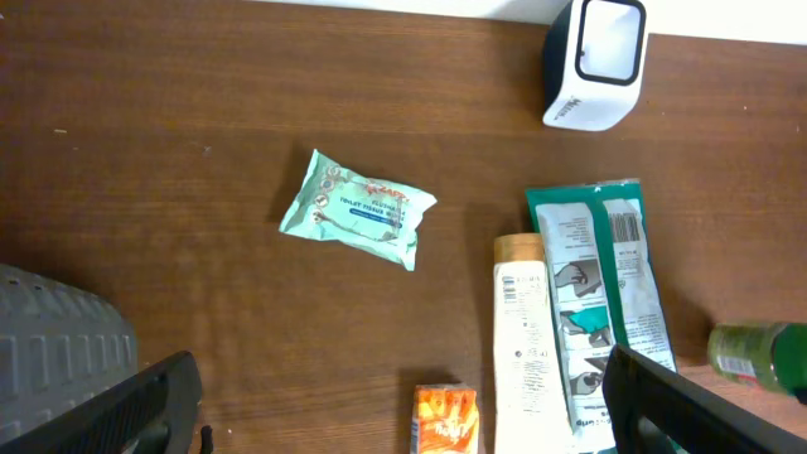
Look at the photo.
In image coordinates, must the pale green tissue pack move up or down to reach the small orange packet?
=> down
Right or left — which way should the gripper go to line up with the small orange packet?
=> right
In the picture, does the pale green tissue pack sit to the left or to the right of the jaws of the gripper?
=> left
